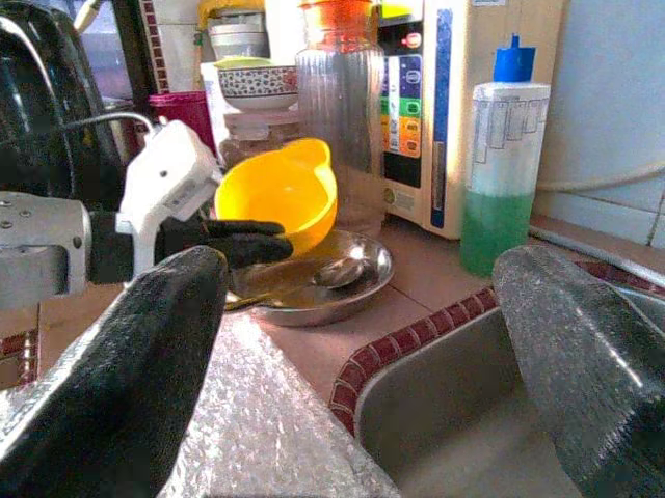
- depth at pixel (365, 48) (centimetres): 42.0
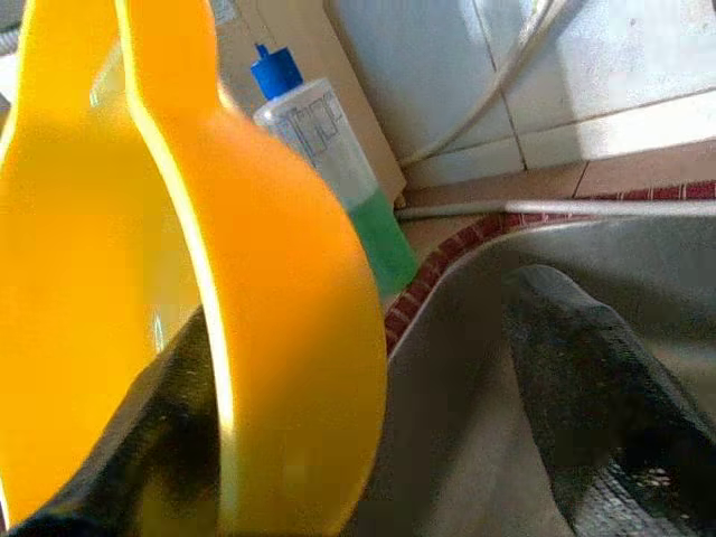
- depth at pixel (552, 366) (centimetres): 7.4
